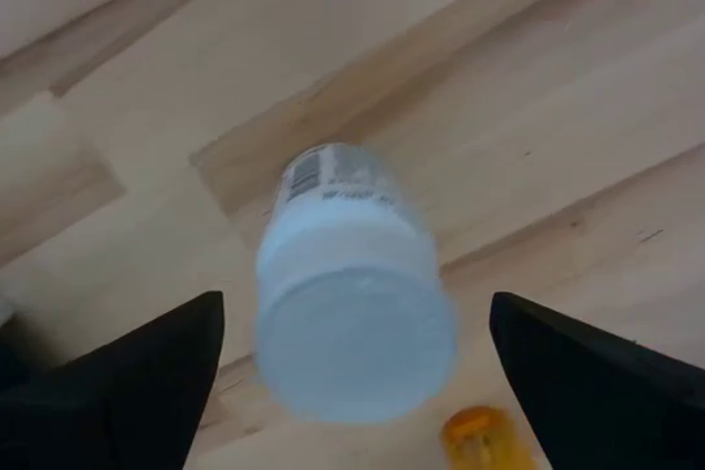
Question: From the tips of the fingers, how far forward along the approach axis is the small orange bottle at x=481, y=443, in centimeters?
Answer: Approximately 6.3cm.

Question: To center the small orange bottle at x=481, y=443 on the gripper's axis, what sideways and vertical motion is required, in centimeters?
Answer: Right: 6.6cm; down: 10.9cm.

Question: Camera-to-white bottle at x=355, y=324 range, in centimeters?
Answer: Approximately 8.6cm.

Question: Work out how far left or right the white bottle at x=355, y=324 is from the claw. Use centimeters.
Answer: Left: 0.4cm.

